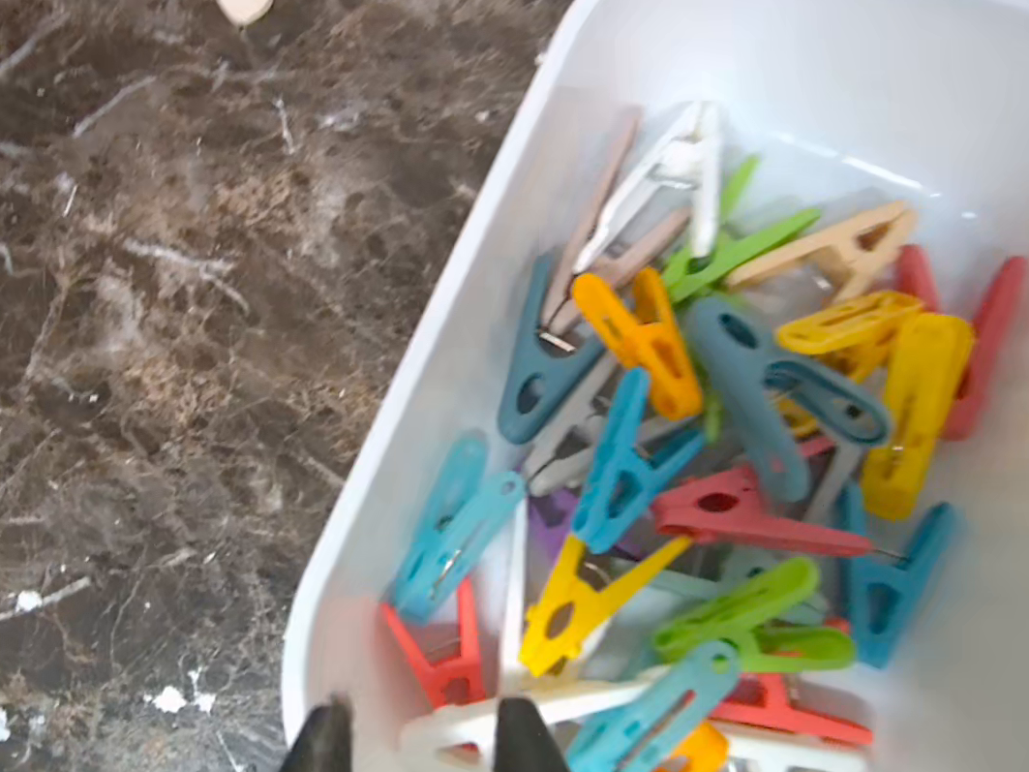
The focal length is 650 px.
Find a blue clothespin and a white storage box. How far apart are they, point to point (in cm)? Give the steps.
Blue clothespin: pixel (470, 503), depth: about 19.3 cm
White storage box: pixel (903, 75), depth: about 18.7 cm
Gap in the image plane: about 16.9 cm
Depth gap = 19.3 - 18.7 = 0.6 cm
Distance = sqrt(gap in the image plane^2 + depth gap^2) = sqrt(16.9^2 + 0.6^2) = 16.9 cm
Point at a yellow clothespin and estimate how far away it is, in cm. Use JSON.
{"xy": [936, 337], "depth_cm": 17.6}
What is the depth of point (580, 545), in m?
0.185
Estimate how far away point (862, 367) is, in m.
0.188
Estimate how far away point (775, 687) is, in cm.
18.2
